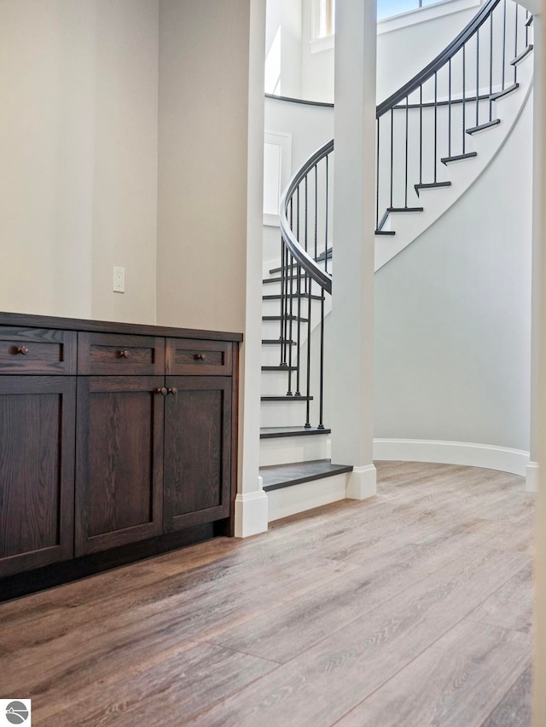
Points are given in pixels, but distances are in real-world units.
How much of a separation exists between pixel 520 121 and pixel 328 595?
3.74 m

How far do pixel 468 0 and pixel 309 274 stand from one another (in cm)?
369

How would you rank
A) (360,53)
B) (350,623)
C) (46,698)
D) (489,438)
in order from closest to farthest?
1. (46,698)
2. (350,623)
3. (360,53)
4. (489,438)

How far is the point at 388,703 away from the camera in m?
1.38

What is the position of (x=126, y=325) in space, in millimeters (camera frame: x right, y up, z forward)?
(-506, 133, 2256)

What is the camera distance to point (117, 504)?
2.22 m

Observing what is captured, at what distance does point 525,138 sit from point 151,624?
4001 millimetres

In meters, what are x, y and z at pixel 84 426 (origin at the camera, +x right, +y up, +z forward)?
(-0.61, -0.20, 2.11)

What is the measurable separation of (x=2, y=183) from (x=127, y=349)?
2.49 ft

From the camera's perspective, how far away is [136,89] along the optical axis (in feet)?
9.63

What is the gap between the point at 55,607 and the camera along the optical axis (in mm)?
1898

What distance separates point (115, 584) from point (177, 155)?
1.87 metres

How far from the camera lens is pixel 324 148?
483 centimetres

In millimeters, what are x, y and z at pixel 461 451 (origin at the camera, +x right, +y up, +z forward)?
(1399, -651, 4828)

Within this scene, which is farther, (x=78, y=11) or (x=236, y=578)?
(x=78, y=11)

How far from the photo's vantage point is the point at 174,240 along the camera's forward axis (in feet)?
9.78

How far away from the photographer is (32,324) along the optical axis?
1.91 metres

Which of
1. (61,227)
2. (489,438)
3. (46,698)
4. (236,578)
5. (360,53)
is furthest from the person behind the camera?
(489,438)

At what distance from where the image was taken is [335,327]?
3654 mm

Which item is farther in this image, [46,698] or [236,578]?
[236,578]

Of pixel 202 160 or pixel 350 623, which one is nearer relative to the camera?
pixel 350 623

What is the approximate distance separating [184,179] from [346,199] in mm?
1056

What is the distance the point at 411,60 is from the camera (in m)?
6.31
